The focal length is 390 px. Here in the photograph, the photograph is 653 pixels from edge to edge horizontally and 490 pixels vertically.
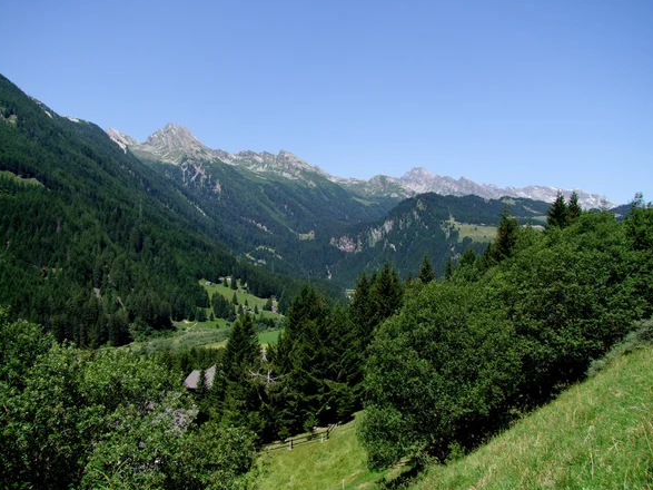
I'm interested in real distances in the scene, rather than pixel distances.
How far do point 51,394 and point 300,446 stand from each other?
37.4 meters

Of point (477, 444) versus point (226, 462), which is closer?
point (226, 462)

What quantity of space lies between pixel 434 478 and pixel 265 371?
43917mm

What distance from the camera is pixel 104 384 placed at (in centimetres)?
2116

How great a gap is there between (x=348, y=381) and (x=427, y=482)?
135ft

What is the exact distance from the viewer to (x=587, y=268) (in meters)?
37.4

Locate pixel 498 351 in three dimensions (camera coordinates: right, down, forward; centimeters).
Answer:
(1404, 869, 3142)

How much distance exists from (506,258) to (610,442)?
55119 mm

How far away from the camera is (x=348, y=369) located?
60701 millimetres

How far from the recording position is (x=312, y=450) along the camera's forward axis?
46.5 metres

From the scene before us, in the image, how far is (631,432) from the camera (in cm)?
955

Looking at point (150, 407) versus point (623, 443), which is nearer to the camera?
point (623, 443)

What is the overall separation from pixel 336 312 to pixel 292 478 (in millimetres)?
32966

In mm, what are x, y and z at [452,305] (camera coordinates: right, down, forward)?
(10352, 5033, 31754)

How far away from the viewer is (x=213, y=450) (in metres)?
22.0

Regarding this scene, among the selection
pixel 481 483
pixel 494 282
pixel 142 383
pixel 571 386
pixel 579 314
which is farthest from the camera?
pixel 494 282

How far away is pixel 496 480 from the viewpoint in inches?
431

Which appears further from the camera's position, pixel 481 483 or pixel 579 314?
pixel 579 314

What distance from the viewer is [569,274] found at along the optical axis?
116 ft

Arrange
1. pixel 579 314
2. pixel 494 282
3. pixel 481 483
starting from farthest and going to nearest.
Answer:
pixel 494 282
pixel 579 314
pixel 481 483

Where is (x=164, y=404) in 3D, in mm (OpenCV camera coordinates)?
(-9805, 9674, 23240)

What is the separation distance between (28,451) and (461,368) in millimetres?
26169

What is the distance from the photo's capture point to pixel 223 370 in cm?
6890
